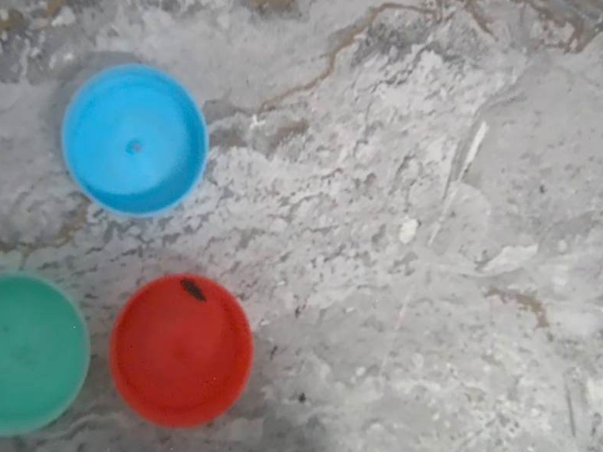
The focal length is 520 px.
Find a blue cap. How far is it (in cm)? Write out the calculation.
Pixel: (135, 144)
Opposite edges: (84, 191), (186, 90)
Span in the image = √((186 − 84)² + (191 − 90)²) = 144 px
True span ≈ 2.6 cm
Distance from the camera = focal length × true span ÷ span in the image = 520 × 2.6 ÷ 144 = 9.4 cm
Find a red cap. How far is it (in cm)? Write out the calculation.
Pixel: (182, 334)
Opposite edges: (110, 351), (253, 351)
Span in the image = 253 − 110 = 143 px
True span ≈ 2.7 cm
Distance from the camera = focal length × true span ÷ span in the image = 520 × 2.7 ÷ 143 = 9.8 cm
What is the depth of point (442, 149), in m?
0.117
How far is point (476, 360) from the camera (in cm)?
11.6
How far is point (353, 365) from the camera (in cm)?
11.1
